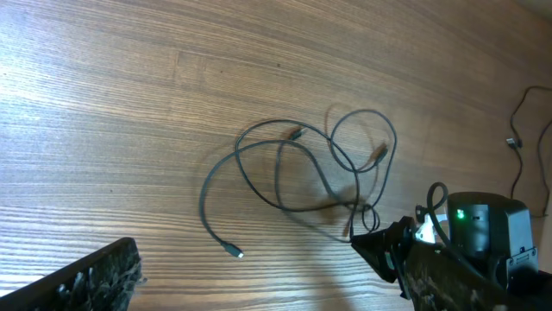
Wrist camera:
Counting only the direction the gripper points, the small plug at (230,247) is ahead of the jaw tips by 24.5 centimetres.
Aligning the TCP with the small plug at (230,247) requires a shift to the left.
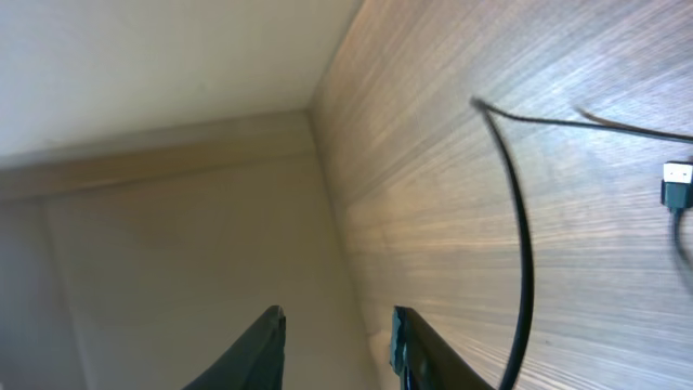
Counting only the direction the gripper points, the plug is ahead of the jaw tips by 13.0 centimetres.
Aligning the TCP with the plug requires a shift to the right.
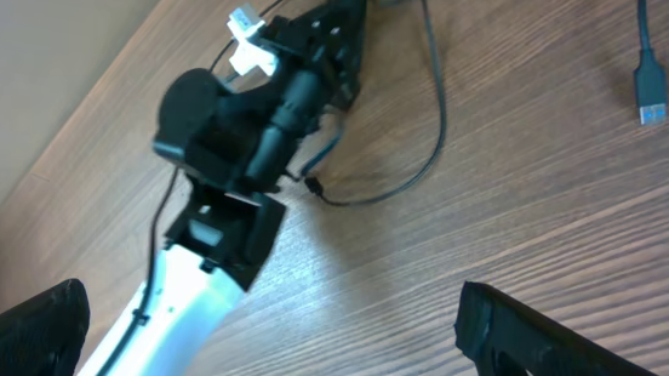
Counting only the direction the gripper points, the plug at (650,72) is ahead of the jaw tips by 18.0 centimetres.
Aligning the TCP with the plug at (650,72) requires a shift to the right.
